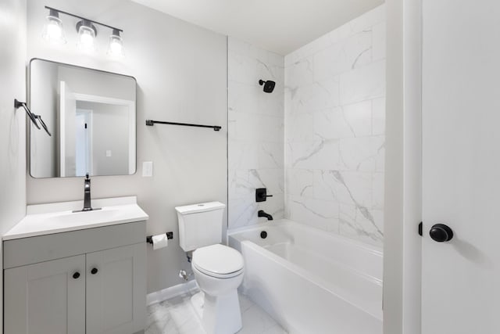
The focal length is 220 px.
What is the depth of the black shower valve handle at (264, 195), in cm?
260.0
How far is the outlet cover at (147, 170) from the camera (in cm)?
189.8
